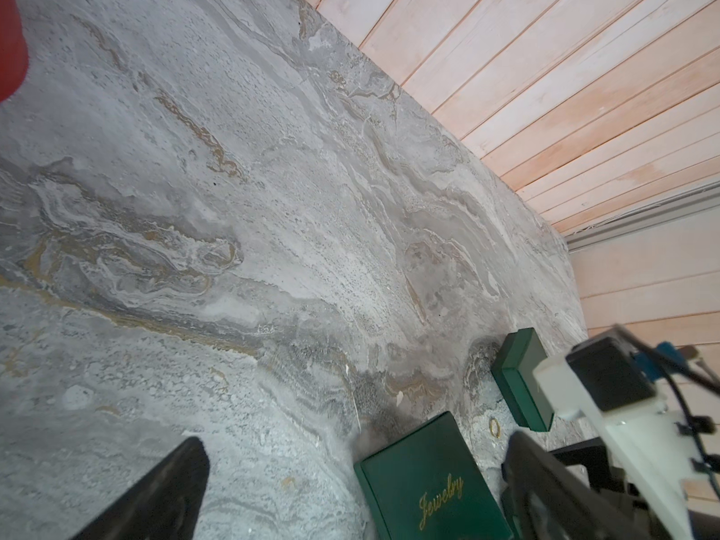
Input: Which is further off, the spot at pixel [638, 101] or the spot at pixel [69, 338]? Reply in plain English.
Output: The spot at pixel [638, 101].
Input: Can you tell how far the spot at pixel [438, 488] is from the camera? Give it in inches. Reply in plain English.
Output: The depth is 8.4 inches.
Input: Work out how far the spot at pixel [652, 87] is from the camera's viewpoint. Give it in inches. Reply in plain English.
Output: Close to 17.2 inches.
